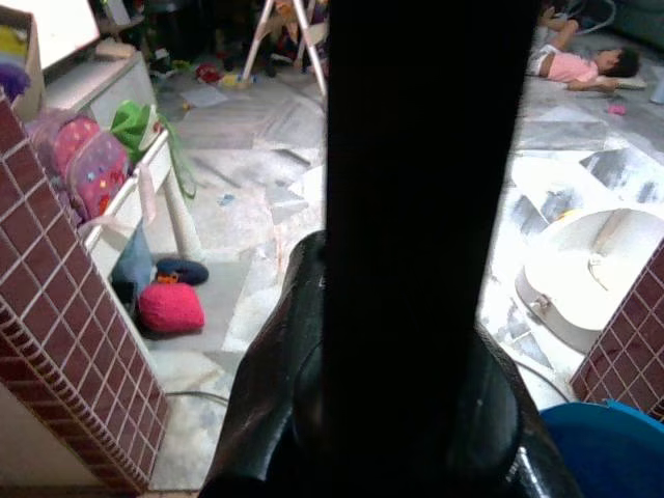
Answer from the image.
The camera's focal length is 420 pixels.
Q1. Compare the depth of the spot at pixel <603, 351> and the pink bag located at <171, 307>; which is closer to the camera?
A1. the spot at pixel <603, 351>

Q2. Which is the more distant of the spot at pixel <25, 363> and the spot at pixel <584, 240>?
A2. the spot at pixel <584, 240>

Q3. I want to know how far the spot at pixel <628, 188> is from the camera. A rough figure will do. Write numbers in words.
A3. fifty-seven inches

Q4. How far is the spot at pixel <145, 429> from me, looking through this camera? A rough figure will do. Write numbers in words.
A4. thirty-one inches

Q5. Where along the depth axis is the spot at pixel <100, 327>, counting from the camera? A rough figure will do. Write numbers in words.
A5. twenty-five inches

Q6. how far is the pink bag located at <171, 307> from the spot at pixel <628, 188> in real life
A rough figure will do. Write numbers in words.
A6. sixty inches

